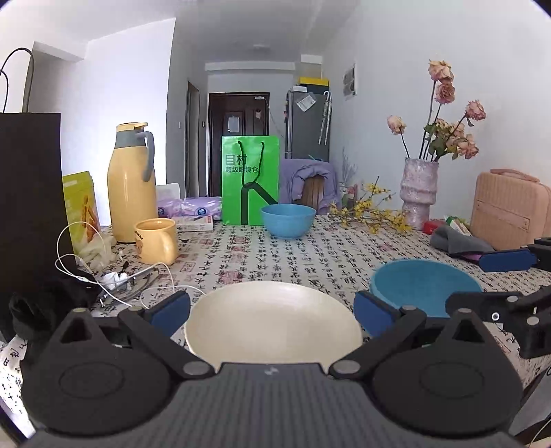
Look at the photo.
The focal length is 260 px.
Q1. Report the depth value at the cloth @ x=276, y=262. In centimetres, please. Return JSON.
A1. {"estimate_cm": 53.2}

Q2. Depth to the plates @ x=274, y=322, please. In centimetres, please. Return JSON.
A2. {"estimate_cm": 33.6}

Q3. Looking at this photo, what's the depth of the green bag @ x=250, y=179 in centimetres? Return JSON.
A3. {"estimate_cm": 74.9}

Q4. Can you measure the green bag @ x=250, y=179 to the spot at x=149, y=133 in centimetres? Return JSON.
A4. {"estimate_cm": 32.1}

